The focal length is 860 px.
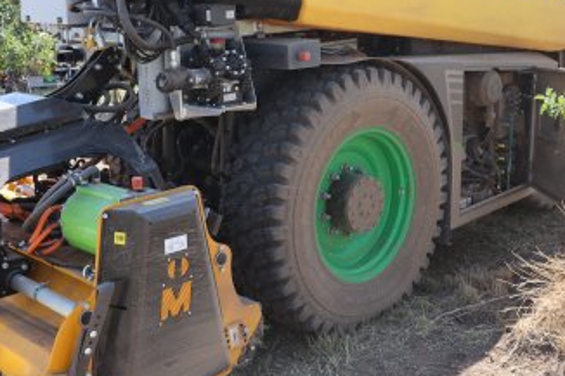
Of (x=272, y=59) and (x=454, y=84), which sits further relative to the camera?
(x=454, y=84)

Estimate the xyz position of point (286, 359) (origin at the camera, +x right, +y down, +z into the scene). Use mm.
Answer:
(18, 786, 4032)

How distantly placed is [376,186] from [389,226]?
1.41 ft

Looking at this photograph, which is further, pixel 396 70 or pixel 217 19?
pixel 396 70

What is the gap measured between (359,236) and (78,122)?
1.52 meters

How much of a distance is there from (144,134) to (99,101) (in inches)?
26.0

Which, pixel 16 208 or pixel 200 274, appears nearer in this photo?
pixel 200 274

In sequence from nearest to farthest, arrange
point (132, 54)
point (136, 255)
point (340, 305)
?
point (136, 255)
point (132, 54)
point (340, 305)

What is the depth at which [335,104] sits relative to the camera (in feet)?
12.9

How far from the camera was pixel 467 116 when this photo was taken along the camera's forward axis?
5.17 m

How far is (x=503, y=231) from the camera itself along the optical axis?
569cm

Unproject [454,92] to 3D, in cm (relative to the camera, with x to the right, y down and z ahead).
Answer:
(94, -52, 473)

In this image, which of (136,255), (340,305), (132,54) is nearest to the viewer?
(136,255)

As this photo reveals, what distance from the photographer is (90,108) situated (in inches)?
155

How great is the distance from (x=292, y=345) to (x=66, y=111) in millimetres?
1514

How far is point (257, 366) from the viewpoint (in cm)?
398

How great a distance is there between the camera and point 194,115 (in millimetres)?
3572

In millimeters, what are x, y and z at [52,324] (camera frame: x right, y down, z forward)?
(-910, 541, 3418)

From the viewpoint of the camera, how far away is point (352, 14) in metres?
3.91

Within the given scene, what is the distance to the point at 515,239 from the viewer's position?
553cm

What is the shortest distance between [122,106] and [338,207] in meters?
1.11

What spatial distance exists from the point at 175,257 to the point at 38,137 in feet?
3.29

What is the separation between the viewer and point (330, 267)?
13.7 feet
